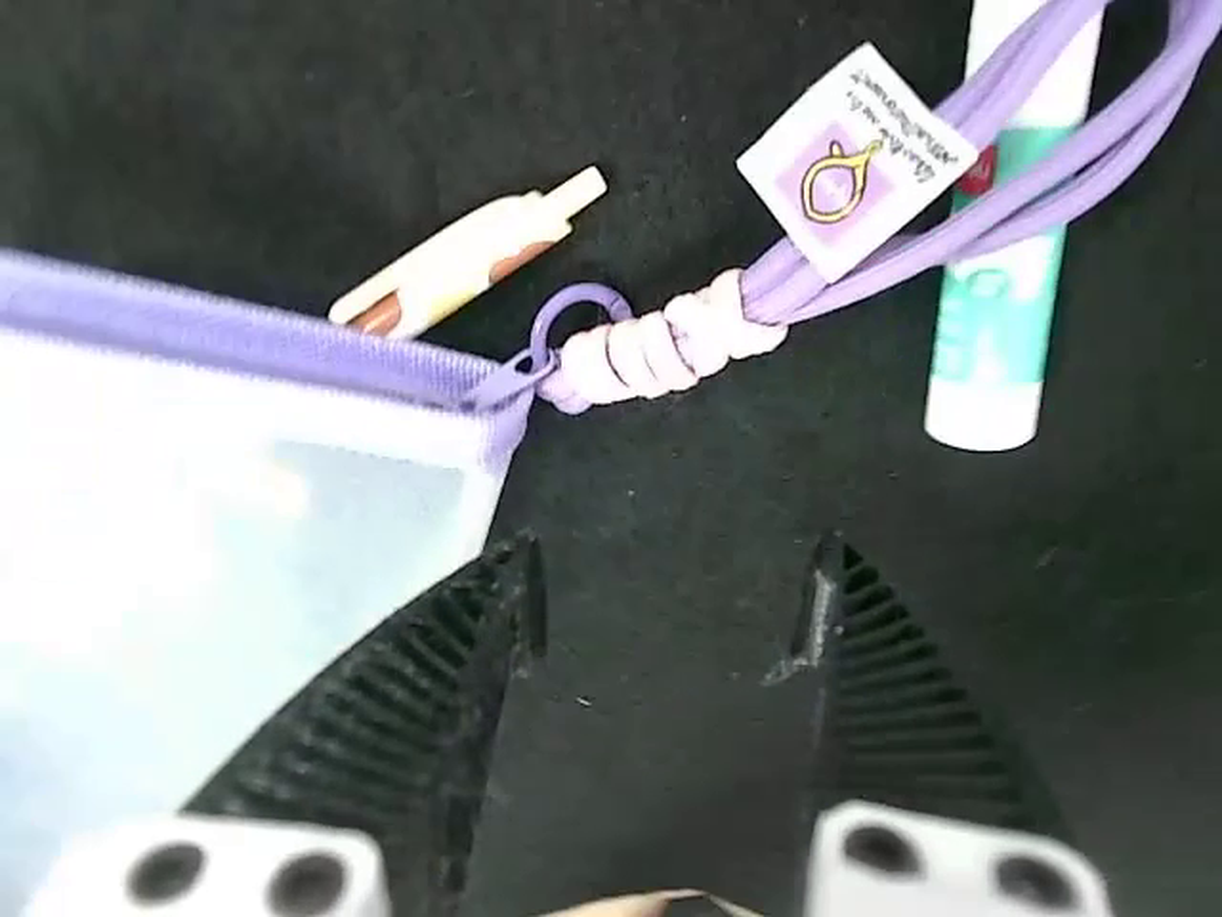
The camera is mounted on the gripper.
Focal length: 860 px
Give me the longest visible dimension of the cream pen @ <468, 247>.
5.7 centimetres

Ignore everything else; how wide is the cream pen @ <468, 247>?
1.4 centimetres

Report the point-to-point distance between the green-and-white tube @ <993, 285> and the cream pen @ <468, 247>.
10.1 centimetres

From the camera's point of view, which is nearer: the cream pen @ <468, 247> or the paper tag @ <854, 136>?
the paper tag

